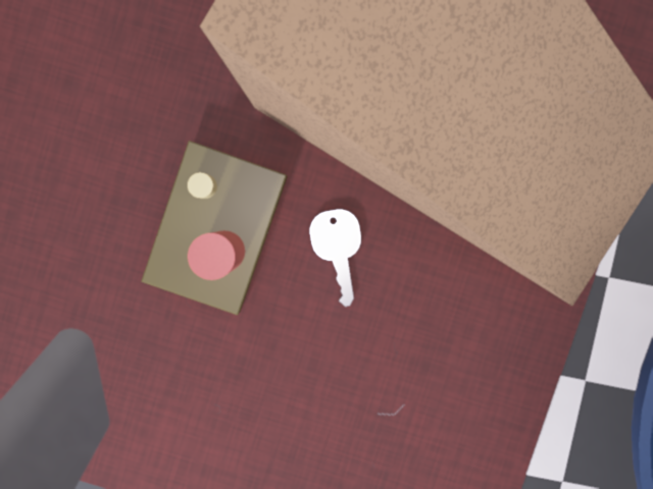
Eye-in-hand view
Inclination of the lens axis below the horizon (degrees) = 87
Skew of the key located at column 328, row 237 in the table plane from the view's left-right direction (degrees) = 81
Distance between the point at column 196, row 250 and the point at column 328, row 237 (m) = 0.06
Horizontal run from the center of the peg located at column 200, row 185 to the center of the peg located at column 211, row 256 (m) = 0.03
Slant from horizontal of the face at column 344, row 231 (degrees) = 0
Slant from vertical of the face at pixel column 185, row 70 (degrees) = 90
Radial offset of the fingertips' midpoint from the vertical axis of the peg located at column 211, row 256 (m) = 0.05
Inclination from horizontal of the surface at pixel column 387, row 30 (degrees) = 35
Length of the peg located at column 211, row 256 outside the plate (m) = 0.03
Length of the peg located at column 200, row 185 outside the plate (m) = 0.01
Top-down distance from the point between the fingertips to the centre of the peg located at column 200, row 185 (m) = 0.07
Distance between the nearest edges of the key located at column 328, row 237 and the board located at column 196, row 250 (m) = 0.02
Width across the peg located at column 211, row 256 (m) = 0.02
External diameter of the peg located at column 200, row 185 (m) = 0.01
